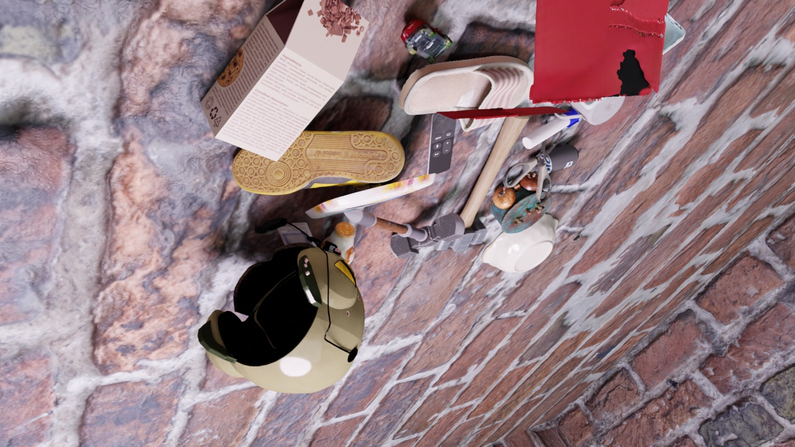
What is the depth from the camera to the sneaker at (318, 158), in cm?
81.9
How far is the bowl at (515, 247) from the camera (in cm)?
136.6
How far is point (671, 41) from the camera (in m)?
0.896
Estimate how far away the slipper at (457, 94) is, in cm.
86.8
